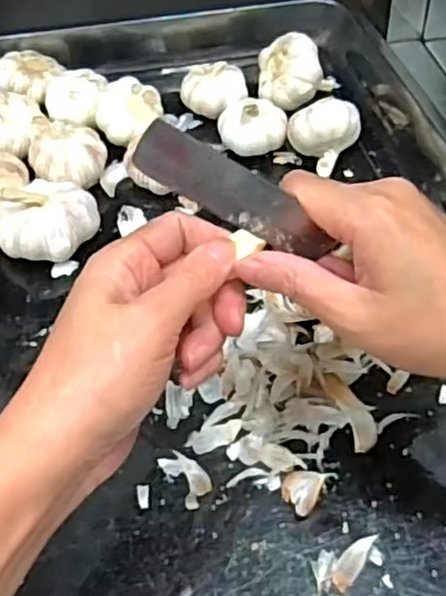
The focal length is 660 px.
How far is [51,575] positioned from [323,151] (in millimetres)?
339

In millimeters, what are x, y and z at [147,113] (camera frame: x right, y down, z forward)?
(-62, -152, 533)

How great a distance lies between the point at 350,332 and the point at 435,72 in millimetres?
446

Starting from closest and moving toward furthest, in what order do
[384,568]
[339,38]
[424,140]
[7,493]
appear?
[7,493] → [384,568] → [424,140] → [339,38]

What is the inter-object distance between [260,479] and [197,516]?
0.124ft

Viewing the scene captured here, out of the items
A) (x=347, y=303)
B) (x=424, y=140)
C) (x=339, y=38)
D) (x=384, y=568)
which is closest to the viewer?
(x=347, y=303)

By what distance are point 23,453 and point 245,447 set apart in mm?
154

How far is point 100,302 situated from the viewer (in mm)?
270

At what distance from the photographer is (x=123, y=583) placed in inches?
13.54

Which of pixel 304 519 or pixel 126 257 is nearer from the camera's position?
pixel 126 257

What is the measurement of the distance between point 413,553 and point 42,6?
715 mm

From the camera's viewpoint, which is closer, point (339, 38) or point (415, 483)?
point (415, 483)

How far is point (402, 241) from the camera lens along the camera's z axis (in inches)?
10.54

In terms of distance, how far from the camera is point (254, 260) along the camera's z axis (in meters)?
0.296

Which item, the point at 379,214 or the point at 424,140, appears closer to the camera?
the point at 379,214

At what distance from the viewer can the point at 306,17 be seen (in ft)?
2.053

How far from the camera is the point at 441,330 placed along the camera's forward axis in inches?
10.54

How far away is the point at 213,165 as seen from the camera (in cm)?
26.8

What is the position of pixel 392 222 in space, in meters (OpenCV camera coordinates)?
(0.070, -0.031, 0.269)

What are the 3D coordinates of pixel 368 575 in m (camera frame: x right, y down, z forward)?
(0.071, 0.133, 0.340)

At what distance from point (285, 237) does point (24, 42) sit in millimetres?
427

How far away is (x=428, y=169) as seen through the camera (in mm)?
527

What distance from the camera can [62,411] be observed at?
0.255 meters
